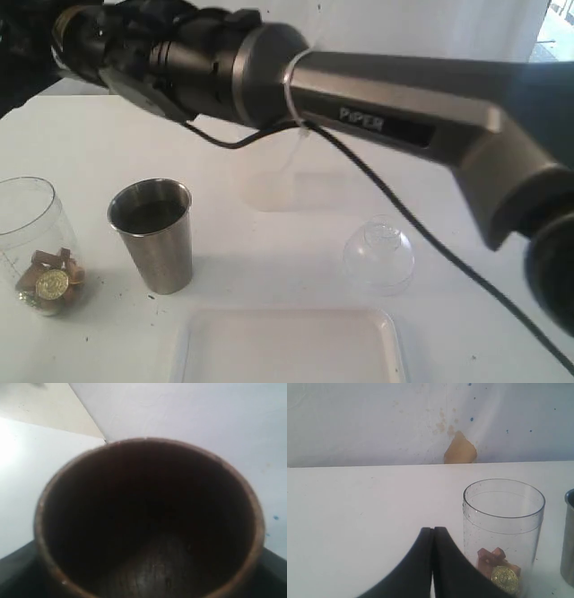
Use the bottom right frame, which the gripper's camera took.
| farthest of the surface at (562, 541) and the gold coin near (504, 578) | the surface at (562, 541) |
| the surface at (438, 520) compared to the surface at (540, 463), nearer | the surface at (438, 520) |
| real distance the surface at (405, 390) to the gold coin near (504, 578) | 549 millimeters |
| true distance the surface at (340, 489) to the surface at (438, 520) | 298 millimeters |
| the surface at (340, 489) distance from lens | 589 millimeters |
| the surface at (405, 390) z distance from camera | 630 millimeters |
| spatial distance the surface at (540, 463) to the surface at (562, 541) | 352 millimeters |
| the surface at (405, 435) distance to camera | 692 millimeters |
